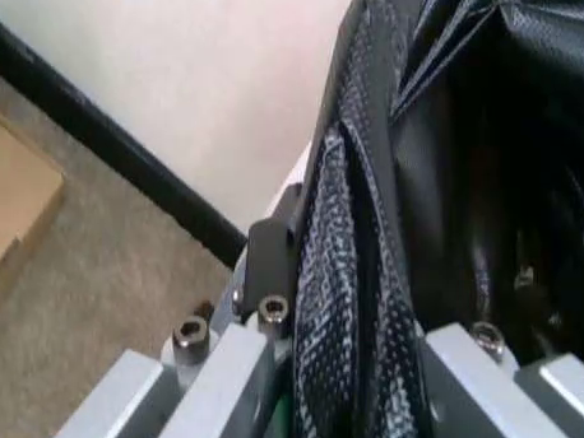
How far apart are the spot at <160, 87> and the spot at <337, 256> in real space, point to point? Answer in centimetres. 38.2
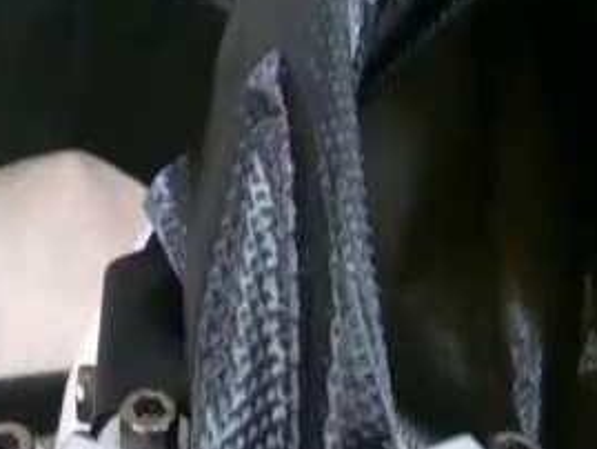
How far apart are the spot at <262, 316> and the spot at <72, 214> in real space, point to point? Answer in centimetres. 46.1
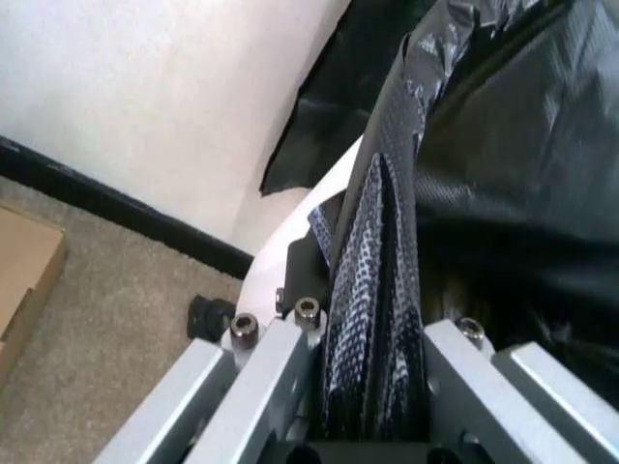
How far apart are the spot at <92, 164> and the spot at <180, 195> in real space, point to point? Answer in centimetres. 12.2
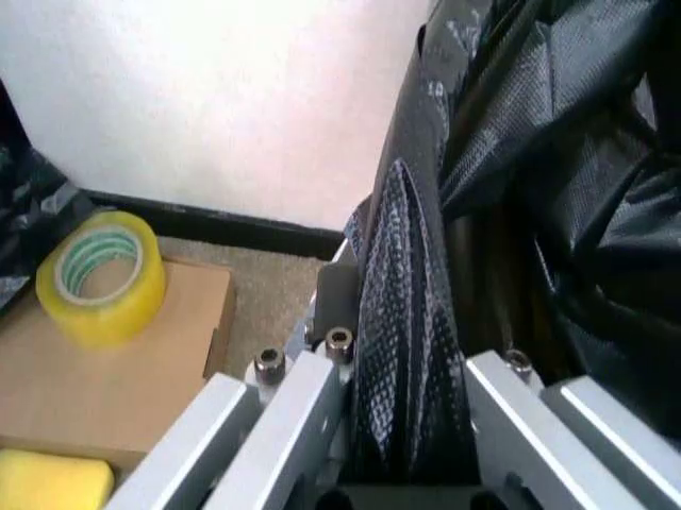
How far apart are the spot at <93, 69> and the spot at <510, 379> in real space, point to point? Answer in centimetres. 48.8
